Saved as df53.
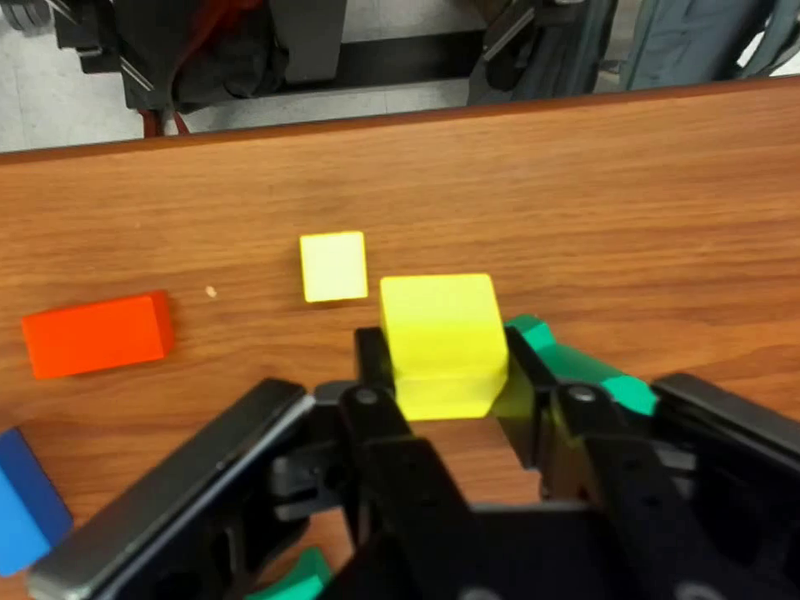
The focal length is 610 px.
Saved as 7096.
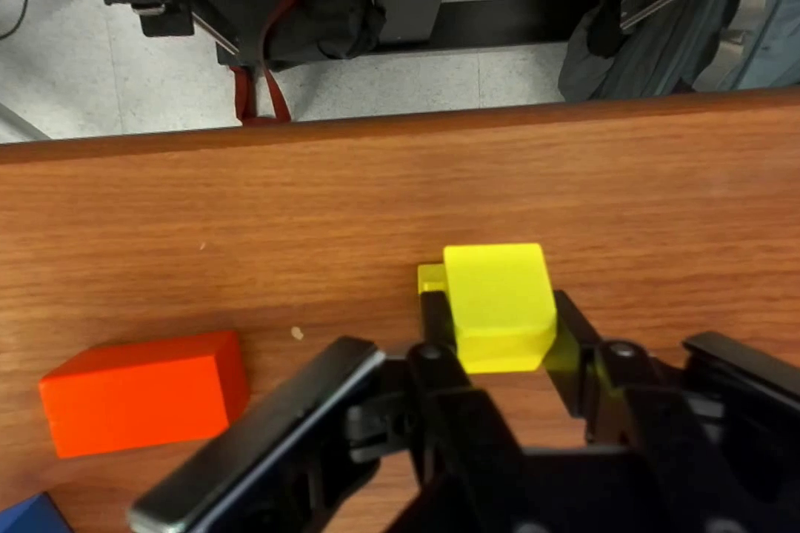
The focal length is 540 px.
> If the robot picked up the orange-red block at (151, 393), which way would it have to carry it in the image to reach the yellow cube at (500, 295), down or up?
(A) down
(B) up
B
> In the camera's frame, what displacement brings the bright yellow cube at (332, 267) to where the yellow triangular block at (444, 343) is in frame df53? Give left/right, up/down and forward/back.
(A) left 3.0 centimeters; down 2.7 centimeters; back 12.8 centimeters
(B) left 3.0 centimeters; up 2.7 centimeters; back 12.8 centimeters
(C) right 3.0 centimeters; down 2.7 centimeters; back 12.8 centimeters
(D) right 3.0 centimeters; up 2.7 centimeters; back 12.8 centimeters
C
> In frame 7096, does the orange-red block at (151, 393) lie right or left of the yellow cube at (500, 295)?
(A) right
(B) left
B
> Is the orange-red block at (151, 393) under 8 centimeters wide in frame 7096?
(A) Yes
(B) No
A
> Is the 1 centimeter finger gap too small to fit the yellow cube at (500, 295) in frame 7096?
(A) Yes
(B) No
A
